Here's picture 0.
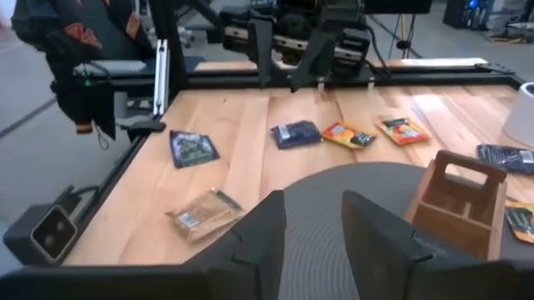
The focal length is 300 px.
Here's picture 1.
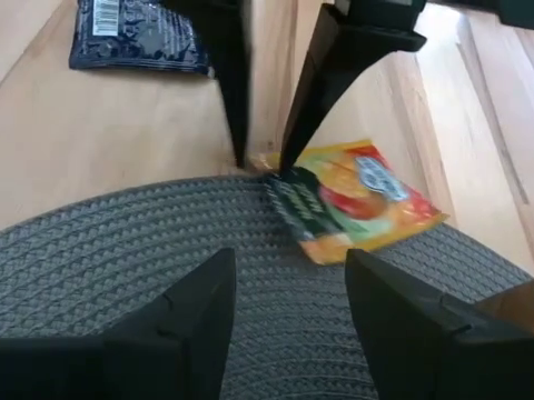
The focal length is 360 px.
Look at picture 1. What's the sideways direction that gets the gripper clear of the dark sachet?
Right
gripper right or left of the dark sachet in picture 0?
Left
